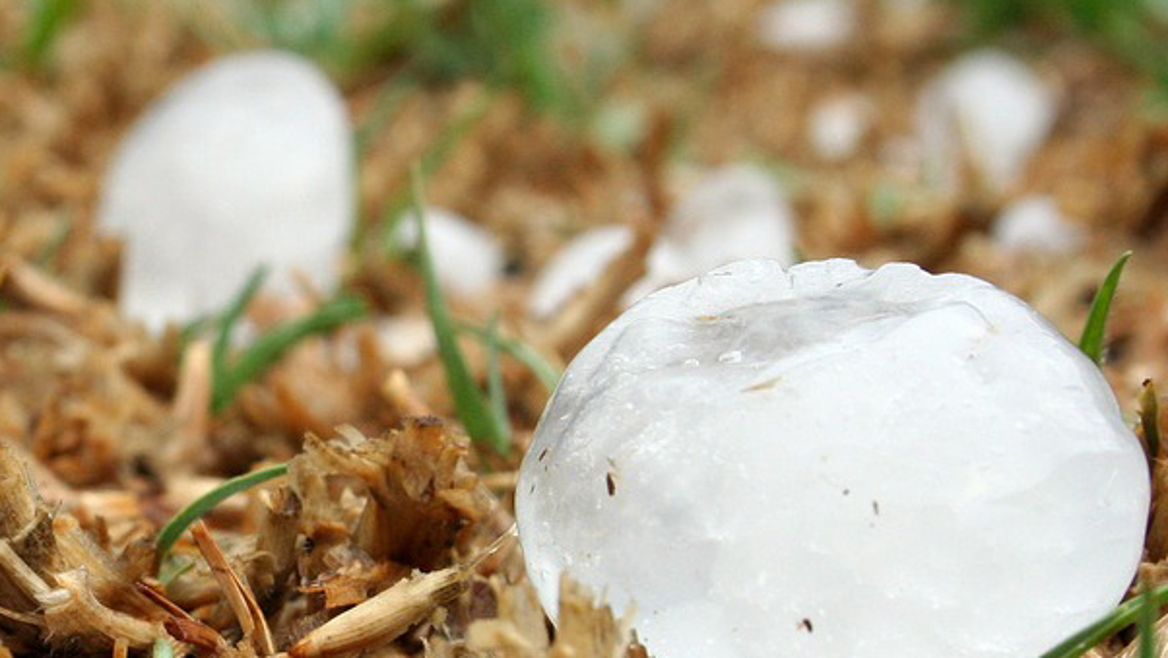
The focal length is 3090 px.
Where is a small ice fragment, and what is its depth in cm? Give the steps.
Position in the image: (839, 484)
Edges: (522, 464), (1145, 507)
Size in pixels = sqrt((1145 - 522)^2 + (507 - 464)^2) = 624 px
True size ≈ 4.1 cm
Distance = focal length * true size / size in pixels = 3090 * 4.1 / 624 = 20.3 cm
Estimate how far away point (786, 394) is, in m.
0.199
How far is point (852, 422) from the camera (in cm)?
19.8
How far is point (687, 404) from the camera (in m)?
0.202
